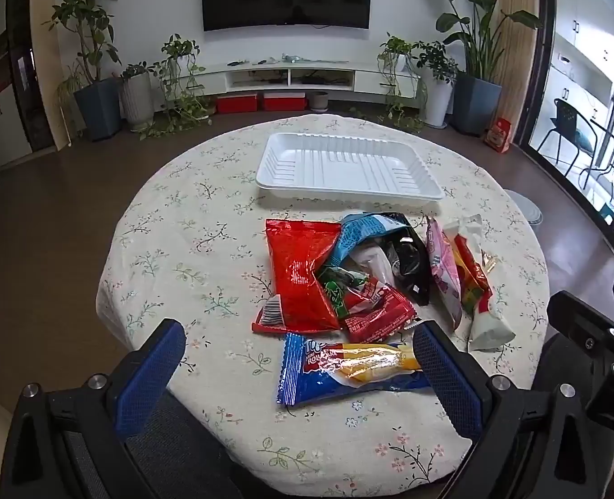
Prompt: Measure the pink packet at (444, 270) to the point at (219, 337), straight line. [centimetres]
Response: distance from the pink packet at (444, 270) to the point at (219, 337) is roughly 21.7 centimeters

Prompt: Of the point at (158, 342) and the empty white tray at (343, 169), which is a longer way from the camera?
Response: Comparing the point at (158, 342) with the empty white tray at (343, 169), the object at greater depth is the empty white tray at (343, 169).

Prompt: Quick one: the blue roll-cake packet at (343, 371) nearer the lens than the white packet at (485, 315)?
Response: yes

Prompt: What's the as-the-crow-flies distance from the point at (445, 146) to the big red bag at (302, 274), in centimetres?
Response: The 3D distance between the point at (445, 146) and the big red bag at (302, 274) comes to 197.7 centimeters.

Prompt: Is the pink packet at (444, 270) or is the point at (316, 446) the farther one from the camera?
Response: Of the pink packet at (444, 270) and the point at (316, 446), the one sitting further away is the pink packet at (444, 270).

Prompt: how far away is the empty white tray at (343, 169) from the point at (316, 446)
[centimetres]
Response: The distance from the point at (316, 446) to the empty white tray at (343, 169) is 40.3 centimeters.

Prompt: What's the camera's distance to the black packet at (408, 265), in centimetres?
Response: The camera's distance to the black packet at (408, 265) comes out to 26.2 centimeters.

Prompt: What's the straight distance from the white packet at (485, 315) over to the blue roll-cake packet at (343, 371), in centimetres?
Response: From the white packet at (485, 315) to the blue roll-cake packet at (343, 371) it is 14.4 centimeters.

